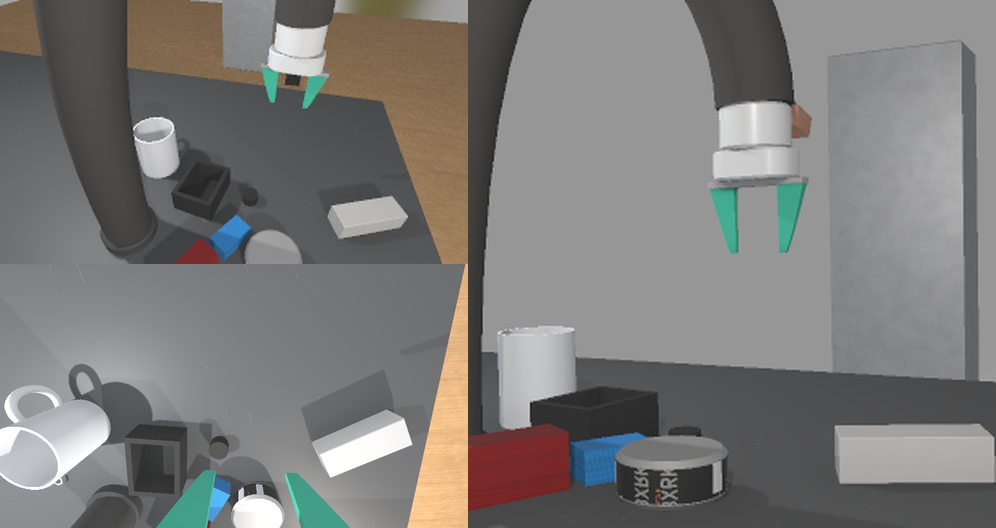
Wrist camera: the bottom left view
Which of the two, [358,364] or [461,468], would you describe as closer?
[358,364]

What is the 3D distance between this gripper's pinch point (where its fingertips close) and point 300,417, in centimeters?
20.0

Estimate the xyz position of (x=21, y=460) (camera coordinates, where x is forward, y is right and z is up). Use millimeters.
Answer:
(265, -267, -80)

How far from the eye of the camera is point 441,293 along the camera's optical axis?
0.883ft

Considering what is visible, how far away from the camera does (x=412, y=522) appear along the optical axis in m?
1.310

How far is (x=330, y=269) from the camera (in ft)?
0.866

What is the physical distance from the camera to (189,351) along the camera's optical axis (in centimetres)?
29.5

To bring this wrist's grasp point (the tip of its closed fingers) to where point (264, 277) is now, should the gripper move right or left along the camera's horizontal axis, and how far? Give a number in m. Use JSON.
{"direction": "right", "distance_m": 0.028}

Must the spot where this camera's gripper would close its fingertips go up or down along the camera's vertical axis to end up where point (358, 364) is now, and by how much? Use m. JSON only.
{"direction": "up", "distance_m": 0.097}

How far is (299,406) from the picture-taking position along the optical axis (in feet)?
1.035

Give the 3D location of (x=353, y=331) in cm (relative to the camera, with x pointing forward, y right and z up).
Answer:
(28.4, 16.1, 8.7)

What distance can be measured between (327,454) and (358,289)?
221 mm

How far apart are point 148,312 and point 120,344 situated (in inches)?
2.42

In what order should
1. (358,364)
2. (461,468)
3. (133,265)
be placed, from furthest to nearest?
(461,468) → (358,364) → (133,265)

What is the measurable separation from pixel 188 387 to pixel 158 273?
0.493 feet

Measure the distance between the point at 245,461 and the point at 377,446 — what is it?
7.53 inches

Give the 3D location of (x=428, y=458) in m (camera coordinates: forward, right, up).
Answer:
(1.183, 1.089, -0.351)

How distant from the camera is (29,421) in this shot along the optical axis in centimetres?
23.9

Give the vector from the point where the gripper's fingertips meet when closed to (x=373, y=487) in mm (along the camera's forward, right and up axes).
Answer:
(211, 222, -100)

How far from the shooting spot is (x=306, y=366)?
0.298 meters

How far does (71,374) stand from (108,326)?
3.74 inches

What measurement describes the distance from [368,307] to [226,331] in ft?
0.617

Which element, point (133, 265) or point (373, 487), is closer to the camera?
point (133, 265)

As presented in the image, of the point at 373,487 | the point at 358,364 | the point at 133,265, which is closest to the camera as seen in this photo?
the point at 133,265

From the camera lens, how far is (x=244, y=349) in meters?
0.293

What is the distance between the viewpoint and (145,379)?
0.308 meters
